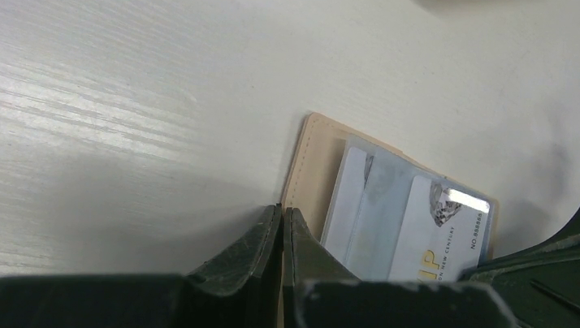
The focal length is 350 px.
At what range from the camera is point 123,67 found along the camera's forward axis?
0.125 metres

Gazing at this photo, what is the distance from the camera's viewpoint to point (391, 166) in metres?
0.179

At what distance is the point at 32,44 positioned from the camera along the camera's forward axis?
11.2 centimetres

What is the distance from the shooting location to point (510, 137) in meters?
0.245

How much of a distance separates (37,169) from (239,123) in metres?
0.070

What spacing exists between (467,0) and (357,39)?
100mm

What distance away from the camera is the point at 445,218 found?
0.648 feet

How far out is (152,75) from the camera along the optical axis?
5.11 inches

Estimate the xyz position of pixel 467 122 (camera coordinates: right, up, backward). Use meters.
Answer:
(0.112, 0.026, -0.221)

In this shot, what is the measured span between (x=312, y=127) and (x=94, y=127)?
87 millimetres

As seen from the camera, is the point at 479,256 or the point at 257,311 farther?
the point at 479,256

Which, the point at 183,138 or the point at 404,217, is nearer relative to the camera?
the point at 183,138

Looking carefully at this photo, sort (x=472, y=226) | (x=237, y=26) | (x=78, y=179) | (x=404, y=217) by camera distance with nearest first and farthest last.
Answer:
(x=78, y=179) < (x=237, y=26) < (x=404, y=217) < (x=472, y=226)

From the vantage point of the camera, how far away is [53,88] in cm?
11.5

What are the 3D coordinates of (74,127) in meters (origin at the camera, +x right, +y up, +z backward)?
(-0.071, 0.012, -0.117)

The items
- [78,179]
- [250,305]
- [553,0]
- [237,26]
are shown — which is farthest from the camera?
[553,0]

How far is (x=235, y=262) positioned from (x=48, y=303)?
0.056 metres

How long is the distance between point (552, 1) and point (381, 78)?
0.205 meters

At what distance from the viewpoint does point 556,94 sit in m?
0.279

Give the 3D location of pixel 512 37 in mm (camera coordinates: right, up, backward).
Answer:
(159, 90, -248)

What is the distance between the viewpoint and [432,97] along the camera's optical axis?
0.671 feet

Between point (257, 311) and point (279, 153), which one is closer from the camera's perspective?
point (257, 311)

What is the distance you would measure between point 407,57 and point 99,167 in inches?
6.34
